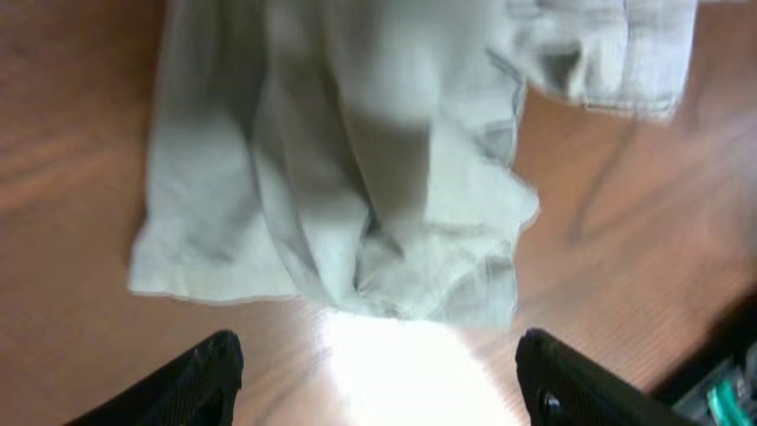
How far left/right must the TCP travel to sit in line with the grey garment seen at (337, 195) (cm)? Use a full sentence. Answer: Measured sideways from the fingers, the position of the grey garment seen at (337, 195) is 2.8 centimeters to the left.
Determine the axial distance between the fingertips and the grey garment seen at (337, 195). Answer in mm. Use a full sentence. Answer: For the fingertips to be even with the grey garment seen at (337, 195), the arm must advance 161 millimeters.
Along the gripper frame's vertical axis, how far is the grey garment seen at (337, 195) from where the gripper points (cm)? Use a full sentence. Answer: In the gripper frame, the vertical correction needed to align with the grey garment seen at (337, 195) is 2.9 centimeters down.
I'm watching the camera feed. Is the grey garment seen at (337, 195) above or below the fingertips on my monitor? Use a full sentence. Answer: The grey garment seen at (337, 195) appears above the fingertips in the 2D image.
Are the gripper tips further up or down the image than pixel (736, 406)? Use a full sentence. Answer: The gripper tips are further up in the image.
